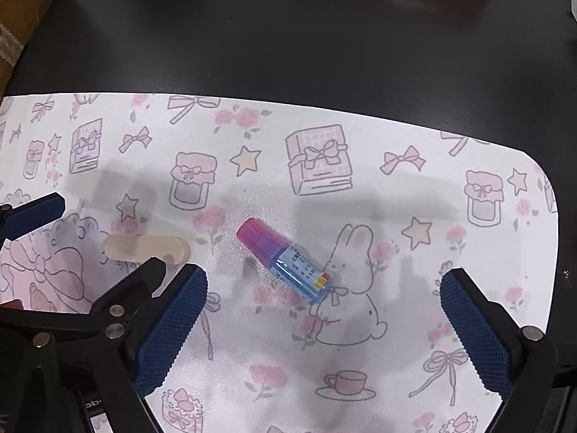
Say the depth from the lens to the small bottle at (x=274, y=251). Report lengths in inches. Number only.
6

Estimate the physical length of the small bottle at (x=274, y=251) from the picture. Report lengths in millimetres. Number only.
57

